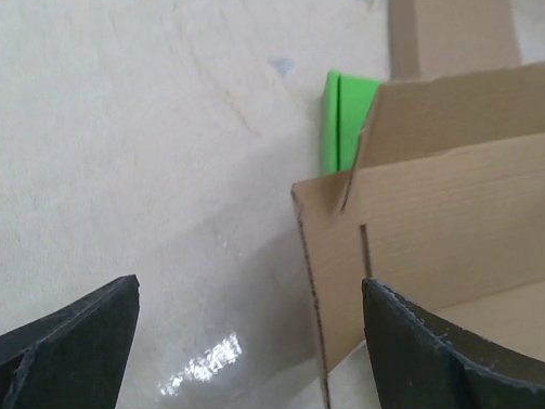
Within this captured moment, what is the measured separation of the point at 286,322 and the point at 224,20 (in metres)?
0.217

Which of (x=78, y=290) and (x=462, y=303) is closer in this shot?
(x=78, y=290)

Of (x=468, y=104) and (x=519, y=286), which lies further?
(x=519, y=286)

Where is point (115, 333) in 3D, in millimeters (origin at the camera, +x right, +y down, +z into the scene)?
(-47, 38, 124)

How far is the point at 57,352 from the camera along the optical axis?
90 millimetres

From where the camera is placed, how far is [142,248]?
0.227 metres

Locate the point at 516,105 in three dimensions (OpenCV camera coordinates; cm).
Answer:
(12.7, -5.1, 21.9)

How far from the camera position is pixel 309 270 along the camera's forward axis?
0.599 feet

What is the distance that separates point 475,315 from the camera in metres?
0.245

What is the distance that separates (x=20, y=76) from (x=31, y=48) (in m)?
0.023

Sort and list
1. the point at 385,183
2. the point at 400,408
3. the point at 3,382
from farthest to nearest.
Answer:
the point at 385,183 > the point at 400,408 > the point at 3,382

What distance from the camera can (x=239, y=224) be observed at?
24.3 cm

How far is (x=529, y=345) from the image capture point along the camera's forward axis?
243mm

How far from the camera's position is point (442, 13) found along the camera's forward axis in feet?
0.988

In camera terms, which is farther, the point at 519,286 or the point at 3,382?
the point at 519,286

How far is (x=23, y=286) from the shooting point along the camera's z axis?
0.209 metres

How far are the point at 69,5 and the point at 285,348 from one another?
10.44 inches

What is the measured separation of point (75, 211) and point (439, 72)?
9.53 inches

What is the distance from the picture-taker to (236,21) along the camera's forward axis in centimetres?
31.0

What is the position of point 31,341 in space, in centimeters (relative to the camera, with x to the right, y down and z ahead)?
(-5.1, 2.9, 8.8)

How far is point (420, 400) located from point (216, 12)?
0.967 feet

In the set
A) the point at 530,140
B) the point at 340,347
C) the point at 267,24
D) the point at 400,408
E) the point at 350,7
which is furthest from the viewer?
the point at 350,7

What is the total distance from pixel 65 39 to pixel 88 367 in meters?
0.244
